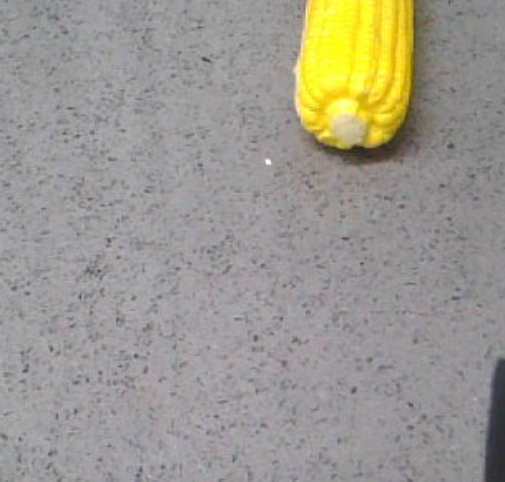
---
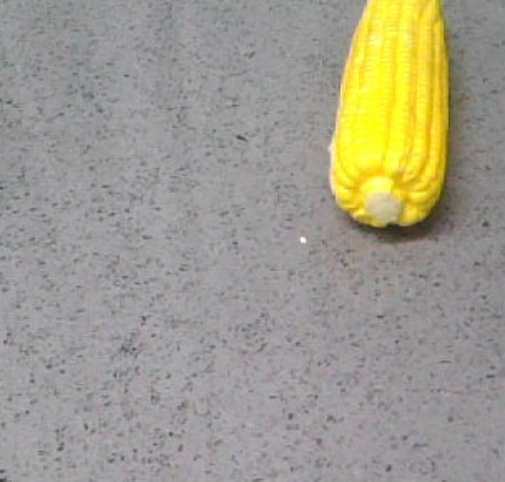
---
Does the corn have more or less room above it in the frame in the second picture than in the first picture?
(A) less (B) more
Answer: B
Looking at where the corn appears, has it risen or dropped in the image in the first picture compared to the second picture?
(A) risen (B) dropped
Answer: A
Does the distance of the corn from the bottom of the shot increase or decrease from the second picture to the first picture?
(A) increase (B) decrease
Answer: A
